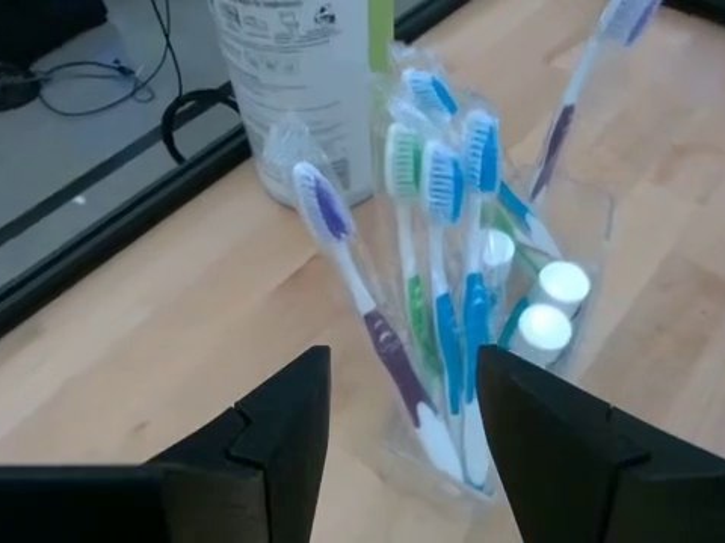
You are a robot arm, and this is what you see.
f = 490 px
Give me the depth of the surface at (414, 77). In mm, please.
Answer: It's 205 millimeters away.
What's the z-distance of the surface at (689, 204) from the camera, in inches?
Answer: Roughly 14.3 inches.
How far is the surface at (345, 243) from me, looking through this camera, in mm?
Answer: It's about 179 millimeters away.
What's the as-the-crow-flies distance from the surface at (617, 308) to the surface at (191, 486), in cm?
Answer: ~33.3 centimeters
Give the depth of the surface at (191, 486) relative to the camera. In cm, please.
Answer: It's roughly 4.0 centimeters from the lens.
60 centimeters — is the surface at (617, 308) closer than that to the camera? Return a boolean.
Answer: True
